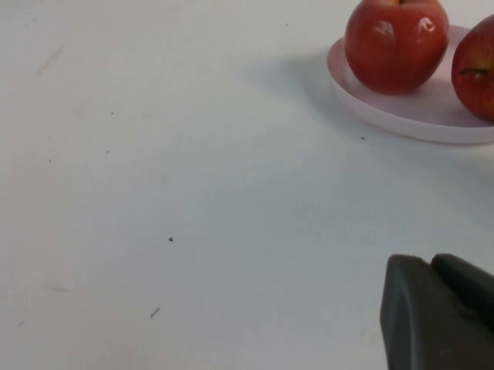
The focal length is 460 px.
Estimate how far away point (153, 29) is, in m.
0.52
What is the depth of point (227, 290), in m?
0.25
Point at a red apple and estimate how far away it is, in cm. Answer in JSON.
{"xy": [472, 71], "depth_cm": 33.3}
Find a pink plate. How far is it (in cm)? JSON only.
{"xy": [429, 113], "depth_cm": 37.2}
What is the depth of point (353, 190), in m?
0.31
